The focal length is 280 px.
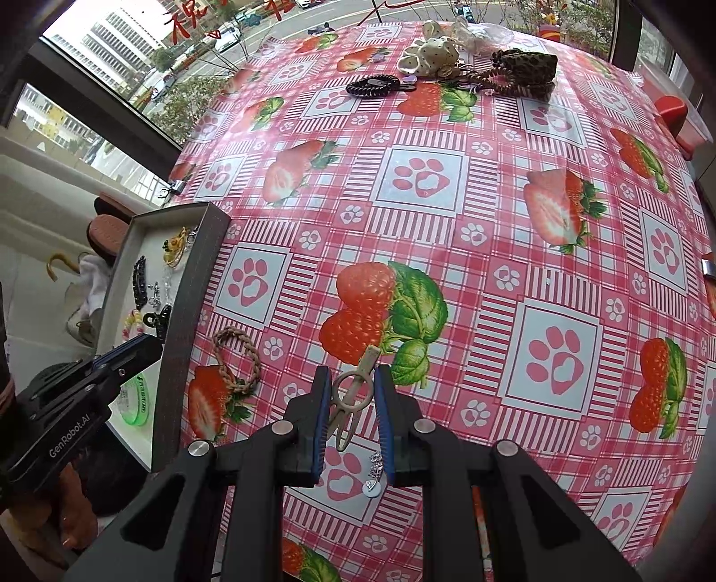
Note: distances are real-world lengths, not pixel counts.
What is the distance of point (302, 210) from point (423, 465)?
0.741 ft

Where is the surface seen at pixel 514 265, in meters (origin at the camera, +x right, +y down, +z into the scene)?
(0.117, -0.029, 0.171)

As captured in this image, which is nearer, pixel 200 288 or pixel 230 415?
pixel 230 415

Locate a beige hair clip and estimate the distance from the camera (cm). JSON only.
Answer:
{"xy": [354, 395], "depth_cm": 12.8}

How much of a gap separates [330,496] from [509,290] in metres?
0.200

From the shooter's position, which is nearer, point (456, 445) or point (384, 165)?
point (456, 445)

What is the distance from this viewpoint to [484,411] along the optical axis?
0.156m

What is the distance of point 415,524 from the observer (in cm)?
14.8

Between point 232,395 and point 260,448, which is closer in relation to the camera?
point 260,448

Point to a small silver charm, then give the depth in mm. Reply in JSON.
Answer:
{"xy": [374, 475], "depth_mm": 163}

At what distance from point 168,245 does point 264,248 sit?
0.151 m

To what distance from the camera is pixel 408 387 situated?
0.176 metres

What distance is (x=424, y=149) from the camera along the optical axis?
216mm

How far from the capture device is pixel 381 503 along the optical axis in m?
0.161

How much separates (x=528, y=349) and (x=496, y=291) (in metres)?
0.046

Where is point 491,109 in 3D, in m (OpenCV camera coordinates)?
(0.147, -0.205, 0.205)

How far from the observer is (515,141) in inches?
7.48

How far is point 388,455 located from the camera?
0.227ft

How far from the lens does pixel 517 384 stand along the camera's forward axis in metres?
0.152
